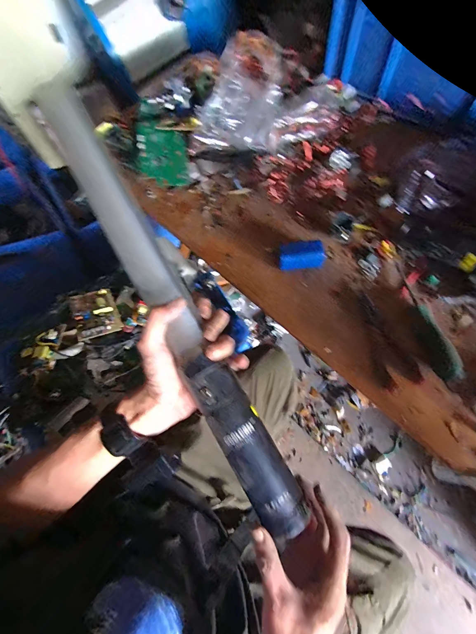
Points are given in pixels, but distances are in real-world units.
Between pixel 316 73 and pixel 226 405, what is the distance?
782 mm

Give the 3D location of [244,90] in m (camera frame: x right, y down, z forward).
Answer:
(0.013, -0.430, 0.544)

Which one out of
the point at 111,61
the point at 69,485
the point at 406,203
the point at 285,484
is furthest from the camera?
the point at 111,61

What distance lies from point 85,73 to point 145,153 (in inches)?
31.02

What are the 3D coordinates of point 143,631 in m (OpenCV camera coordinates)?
(-0.079, 0.262, 0.239)

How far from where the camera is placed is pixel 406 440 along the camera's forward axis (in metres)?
0.998

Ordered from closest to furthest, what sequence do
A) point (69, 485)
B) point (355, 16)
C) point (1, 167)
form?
point (69, 485)
point (355, 16)
point (1, 167)

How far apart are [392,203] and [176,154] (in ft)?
1.352

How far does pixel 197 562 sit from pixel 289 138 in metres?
0.719

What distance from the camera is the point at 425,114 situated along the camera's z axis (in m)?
0.593

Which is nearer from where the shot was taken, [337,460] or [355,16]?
[355,16]

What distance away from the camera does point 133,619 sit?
0.783 feet

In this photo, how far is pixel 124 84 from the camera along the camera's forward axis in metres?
0.951

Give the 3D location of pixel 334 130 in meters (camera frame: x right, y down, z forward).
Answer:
(0.194, -0.373, 0.576)

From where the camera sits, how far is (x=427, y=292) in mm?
434

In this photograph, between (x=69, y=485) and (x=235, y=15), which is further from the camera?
(x=235, y=15)

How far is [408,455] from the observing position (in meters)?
0.973

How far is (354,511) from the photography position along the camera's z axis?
35.76 inches

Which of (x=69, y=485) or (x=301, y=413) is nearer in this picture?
(x=69, y=485)

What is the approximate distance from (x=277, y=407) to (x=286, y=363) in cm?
9.3

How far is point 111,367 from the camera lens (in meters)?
0.667

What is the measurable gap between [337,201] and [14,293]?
4.917 feet

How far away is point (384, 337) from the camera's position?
0.405 m
